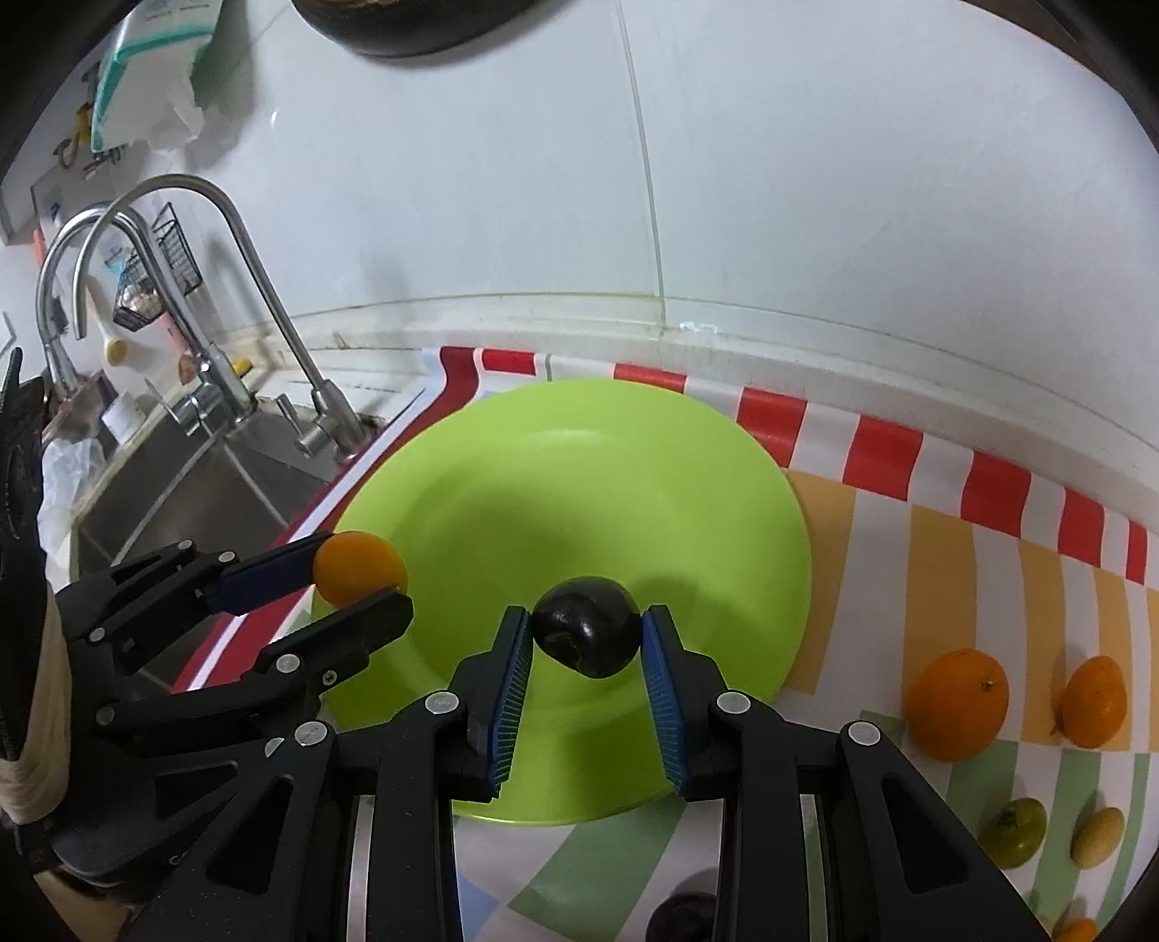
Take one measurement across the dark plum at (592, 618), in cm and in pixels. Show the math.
Real size ≈ 2.7 cm
Edge pixels: (562, 664), (617, 582)
Apparent size = √((617 − 562)² + (664 − 582)²) = 99 px
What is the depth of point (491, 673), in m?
0.086
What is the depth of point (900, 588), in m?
0.155
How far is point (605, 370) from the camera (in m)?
0.249
